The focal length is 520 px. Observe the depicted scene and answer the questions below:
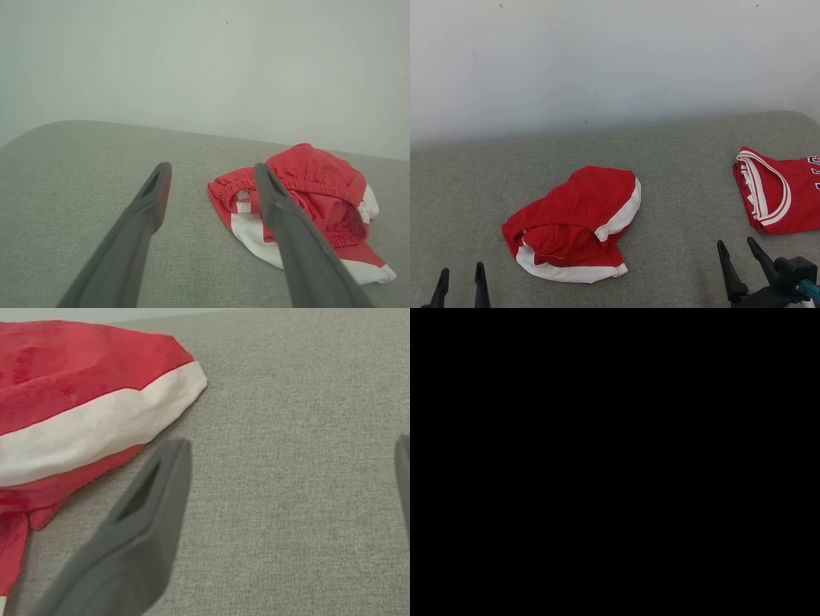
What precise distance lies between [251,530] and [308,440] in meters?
0.07

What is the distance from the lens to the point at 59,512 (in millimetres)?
291

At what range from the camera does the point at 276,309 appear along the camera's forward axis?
461mm

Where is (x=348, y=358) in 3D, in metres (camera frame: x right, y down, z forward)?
(0.100, -0.073, 0.344)

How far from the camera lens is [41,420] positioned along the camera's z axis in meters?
0.28

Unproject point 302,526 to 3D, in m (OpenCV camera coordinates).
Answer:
(0.046, 0.031, 0.242)

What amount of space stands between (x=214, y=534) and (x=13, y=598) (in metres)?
0.10

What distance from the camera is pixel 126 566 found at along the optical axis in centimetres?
8.4

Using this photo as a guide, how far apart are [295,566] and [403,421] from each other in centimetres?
11.2

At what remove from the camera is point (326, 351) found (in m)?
0.36

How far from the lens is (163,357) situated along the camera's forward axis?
0.34m

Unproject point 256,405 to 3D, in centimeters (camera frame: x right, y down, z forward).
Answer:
(3.2, -3.6, 32.2)

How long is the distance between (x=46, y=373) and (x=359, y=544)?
0.649ft

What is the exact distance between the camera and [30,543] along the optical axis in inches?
11.04

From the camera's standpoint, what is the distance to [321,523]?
241mm

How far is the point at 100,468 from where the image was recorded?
0.947 feet

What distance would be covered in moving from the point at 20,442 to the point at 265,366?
168mm
